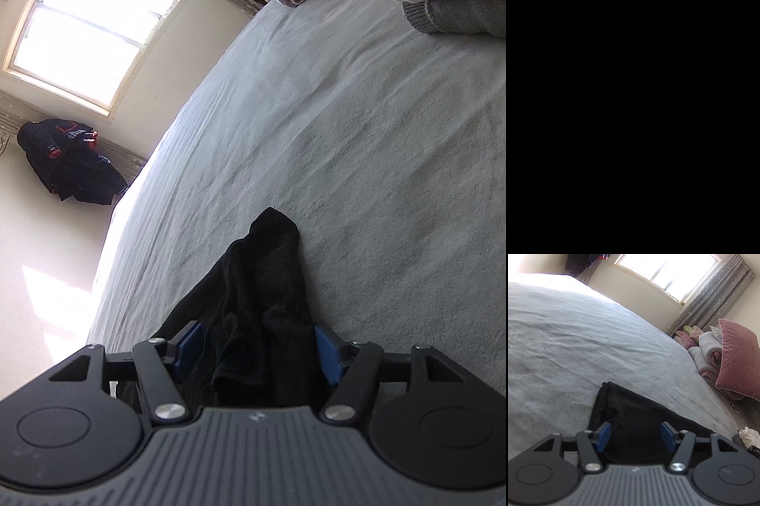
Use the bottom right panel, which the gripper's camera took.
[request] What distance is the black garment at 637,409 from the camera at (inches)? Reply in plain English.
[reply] Measured from the camera, the black garment at 637,409 is 10.2 in away.
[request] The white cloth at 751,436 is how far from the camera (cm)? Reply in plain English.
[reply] From the viewpoint of this photo, the white cloth at 751,436 is 41.1 cm away.
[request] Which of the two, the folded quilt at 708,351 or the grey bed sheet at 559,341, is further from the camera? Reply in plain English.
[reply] Checking the folded quilt at 708,351 against the grey bed sheet at 559,341, the farther from the camera turns out to be the folded quilt.
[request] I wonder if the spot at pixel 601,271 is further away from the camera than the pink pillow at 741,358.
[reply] Yes
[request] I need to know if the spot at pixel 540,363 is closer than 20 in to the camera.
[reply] Yes
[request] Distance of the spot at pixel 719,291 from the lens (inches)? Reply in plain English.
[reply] The distance from the camera to the spot at pixel 719,291 is 69.2 in.
